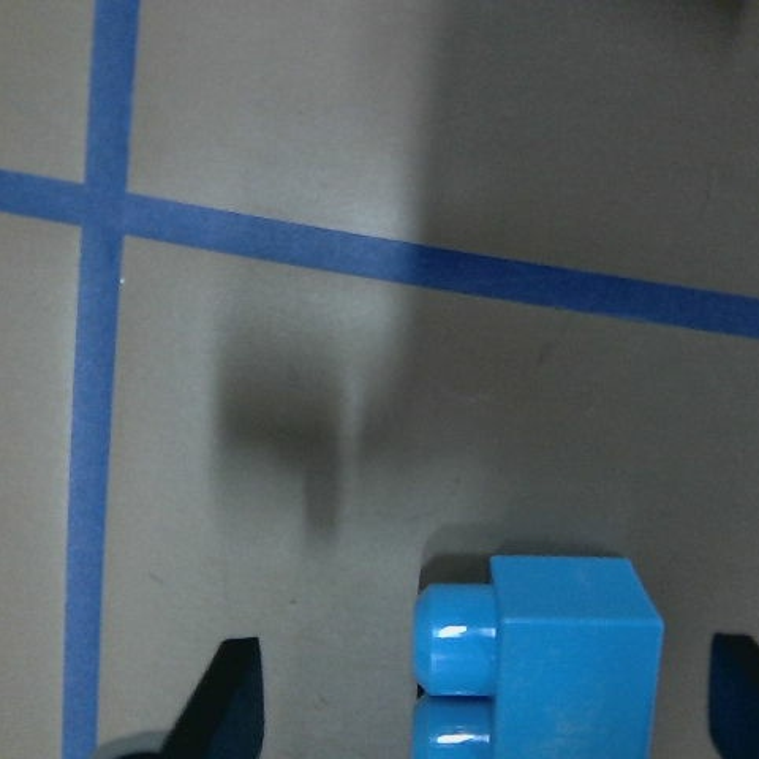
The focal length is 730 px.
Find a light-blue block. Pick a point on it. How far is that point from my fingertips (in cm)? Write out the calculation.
Where the fingertips would meet: pixel (489, 645), depth ≈ 16.0 cm
Light-blue block: pixel (563, 652), depth ≈ 17.4 cm
Forward = object depth - fingertip depth = 17.4 - 16.0 = 1.4 cm
Right of the fingertips ≈ 1.9 cm
Down from the fingertips ≈ 0.6 cm
Distance = √(forward² + right² + down²) = √(1.4² + 1.9² + 0.6²) = 2.4 cm
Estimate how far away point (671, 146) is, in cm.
17.0
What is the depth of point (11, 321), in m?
0.179
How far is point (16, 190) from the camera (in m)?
0.171
